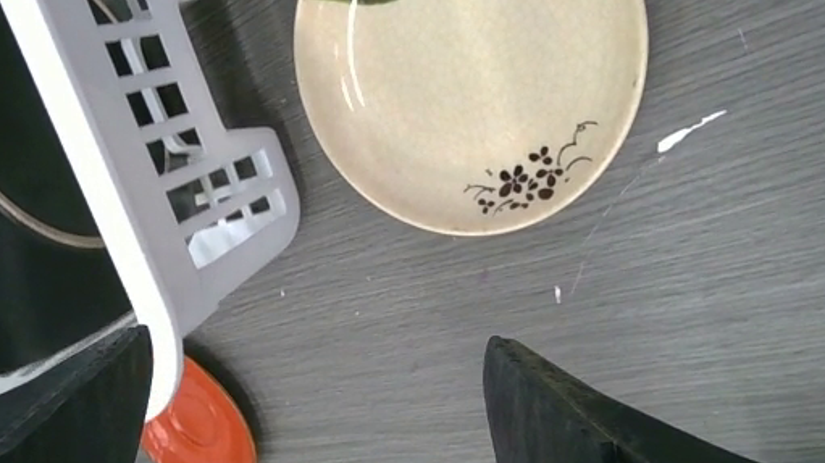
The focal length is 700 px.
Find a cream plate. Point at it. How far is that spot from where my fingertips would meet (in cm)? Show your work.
Where the fingertips would meet: pixel (312, 342), depth ≈ 14.9 cm
Cream plate: pixel (472, 10), depth ≈ 28.8 cm
Ahead = object depth - fingertip depth = 28.8 - 14.9 = 13.9 cm
Right of the fingertips ≈ 6.3 cm
Down from the fingertips ≈ -12.2 cm
Total distance = √(ahead² + right² + down²) = √(13.9² + 6.3² + (-12.2)²) = 19.5 cm
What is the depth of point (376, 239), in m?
0.360
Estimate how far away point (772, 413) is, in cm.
28.8
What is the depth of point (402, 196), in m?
0.327
